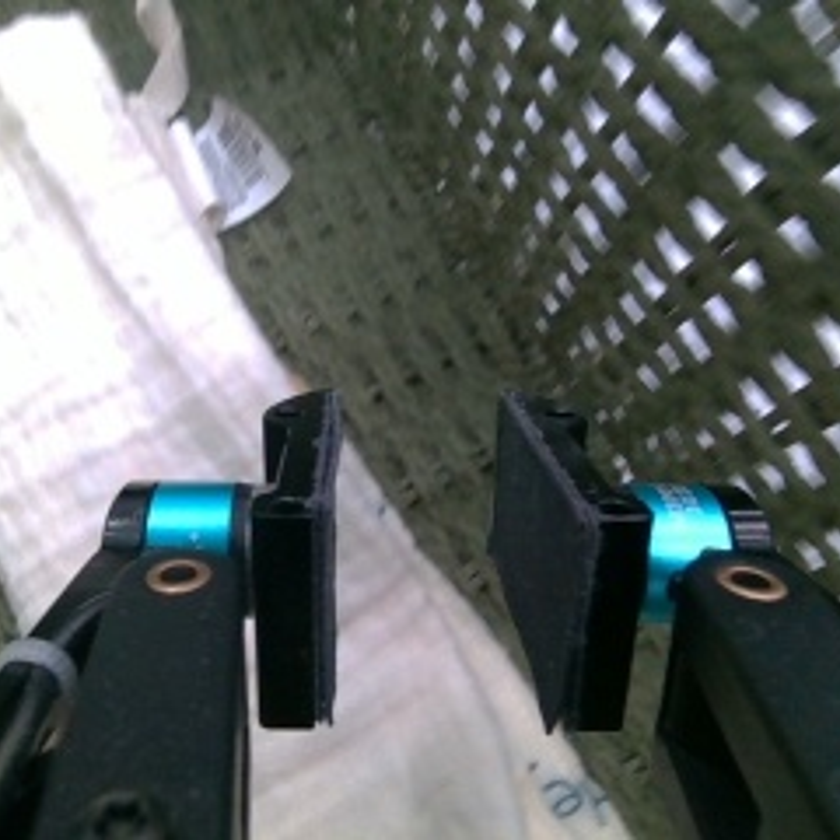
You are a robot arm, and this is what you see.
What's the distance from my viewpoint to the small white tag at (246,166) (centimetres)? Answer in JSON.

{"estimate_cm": 20.8}

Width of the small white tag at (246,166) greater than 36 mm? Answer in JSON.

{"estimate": false}

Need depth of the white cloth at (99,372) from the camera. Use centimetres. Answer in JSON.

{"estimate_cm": 18.4}

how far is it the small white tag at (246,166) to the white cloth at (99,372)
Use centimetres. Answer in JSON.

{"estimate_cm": 7.1}

